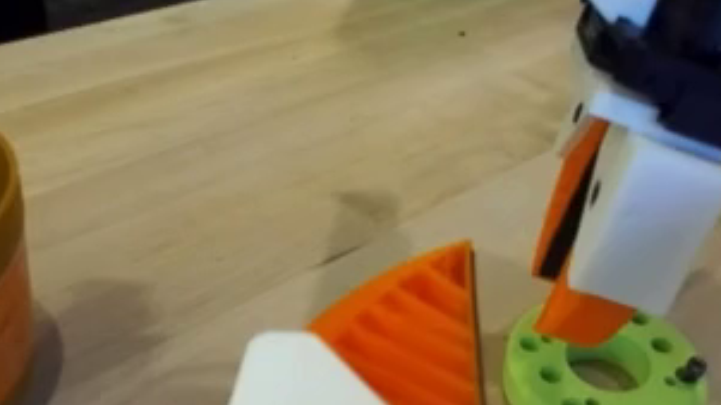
Compute the depth of the surface at column 185, row 228 in camera coordinates. (Unit: m) Leave out the unit.
0.472
If I'm looking through this camera, how far away is the surface at column 463, row 202? (Unit: m) Leave out the unit.
0.499
whether the surface at column 422, row 331 is farther from the viewer than the surface at column 329, row 176
no
